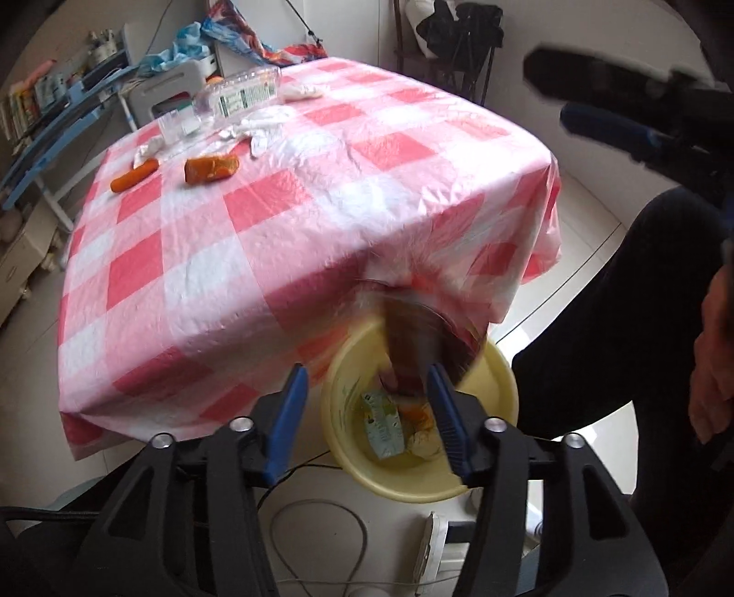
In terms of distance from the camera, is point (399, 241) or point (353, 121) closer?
point (399, 241)

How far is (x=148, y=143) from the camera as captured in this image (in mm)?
238

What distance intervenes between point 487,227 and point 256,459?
0.819 feet

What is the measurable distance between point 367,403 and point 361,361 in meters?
0.14

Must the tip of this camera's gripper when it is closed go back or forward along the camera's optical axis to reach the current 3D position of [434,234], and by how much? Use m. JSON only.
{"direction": "forward", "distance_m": 0.051}

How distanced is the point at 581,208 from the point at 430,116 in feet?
3.20

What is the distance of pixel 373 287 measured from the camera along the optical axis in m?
0.19

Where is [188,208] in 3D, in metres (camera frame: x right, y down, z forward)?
(-0.135, -0.069, 0.179)

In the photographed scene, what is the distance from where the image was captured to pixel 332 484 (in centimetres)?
42.8

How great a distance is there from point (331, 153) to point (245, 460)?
0.22m

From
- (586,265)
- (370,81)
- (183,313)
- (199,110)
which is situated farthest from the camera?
(586,265)

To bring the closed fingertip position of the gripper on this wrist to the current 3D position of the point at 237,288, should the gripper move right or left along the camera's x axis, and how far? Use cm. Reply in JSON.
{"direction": "left", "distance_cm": 6.7}

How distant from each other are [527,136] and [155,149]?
433 millimetres

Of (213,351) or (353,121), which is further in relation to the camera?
(353,121)

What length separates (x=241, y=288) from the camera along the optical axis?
13.8cm

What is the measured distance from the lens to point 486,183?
18.5cm

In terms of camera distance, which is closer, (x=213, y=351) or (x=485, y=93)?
(x=213, y=351)

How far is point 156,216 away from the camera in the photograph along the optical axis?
177mm

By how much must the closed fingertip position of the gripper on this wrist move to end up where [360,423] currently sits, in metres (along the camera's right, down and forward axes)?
(-0.007, 0.172, 0.307)

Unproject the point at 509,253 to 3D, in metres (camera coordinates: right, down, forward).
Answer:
(0.176, -0.055, 0.310)

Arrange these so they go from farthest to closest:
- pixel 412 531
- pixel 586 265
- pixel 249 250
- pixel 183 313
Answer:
1. pixel 586 265
2. pixel 412 531
3. pixel 249 250
4. pixel 183 313

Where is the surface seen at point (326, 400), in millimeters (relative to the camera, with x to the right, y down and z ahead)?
(-39, 102, 269)

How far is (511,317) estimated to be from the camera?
23.78 inches

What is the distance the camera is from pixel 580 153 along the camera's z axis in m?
0.84

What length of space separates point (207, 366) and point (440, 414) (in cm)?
13.1

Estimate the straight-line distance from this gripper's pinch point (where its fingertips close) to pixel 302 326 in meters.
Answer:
0.06

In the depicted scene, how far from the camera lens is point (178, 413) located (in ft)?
0.57
